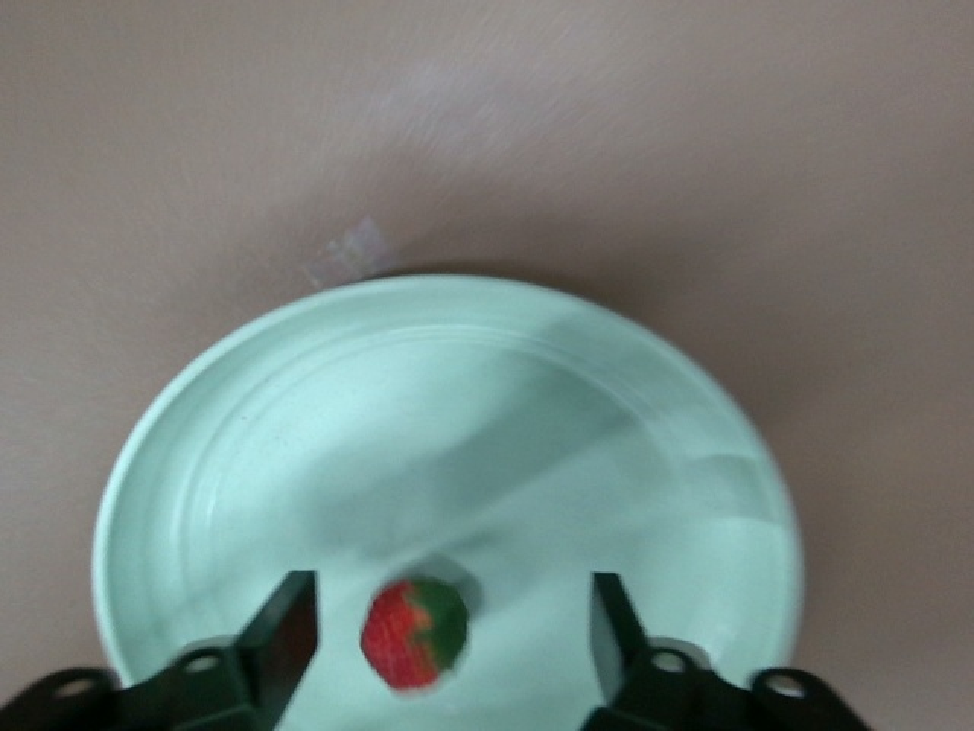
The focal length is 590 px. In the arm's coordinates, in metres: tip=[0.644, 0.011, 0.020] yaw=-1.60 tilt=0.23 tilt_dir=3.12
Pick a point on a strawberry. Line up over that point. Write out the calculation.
Strawberry: pixel (414, 632)
Where the gripper would land: (459, 542)
Gap right in the picture: about -0.013 m
Gap up in the picture: about -0.014 m
Picture right, in the arm's axes = (cos(yaw), sin(yaw)) = (cos(-1.60), sin(-1.60)) = (-0.029, -1.000)
Picture up, in the arm's axes = (-sin(yaw), cos(yaw)) = (1.000, -0.029)
Move = gap right * picture right + gap up * picture up = -0.013 * (-0.029, -1.000) + (-0.014) * (1.000, -0.029) = (-0.014, 0.013) m
Goal = tip + move = (0.644, 0.011) + (-0.014, 0.013) = (0.630, 0.024) m
Length of the move = sqrt((-0.014)^2 + 0.013^2) = 0.019 m
Lined up before moving (within 0.02 m)? 0.019 < 0.02, so yes
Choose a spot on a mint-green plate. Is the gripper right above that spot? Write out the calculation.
Mint-green plate: pixel (492, 427)
Where the gripper would land: (459, 542)
Gap right in the picture: about 0.011 m
Gap up in the picture: about 0.038 m
Picture right, in the arm's axes = (cos(yaw), sin(yaw)) = (cos(-1.60), sin(-1.60)) = (-0.029, -1.000)
Picture up, in the arm's axes = (-sin(yaw), cos(yaw)) = (1.000, -0.029)
Move = gap right * picture right + gap up * picture up = 0.011 * (-0.029, -1.000) + 0.038 * (1.000, -0.029) = (0.038, -0.012) m
Goal = tip + move = (0.644, 0.011) + (0.038, -0.012) = (0.682, -0.001) m
Length of the move = sqrt(0.038^2 + (-0.012)^2) = 0.040 m
Lined up (within 0.02 m)? 0.040 >= 0.02, so no
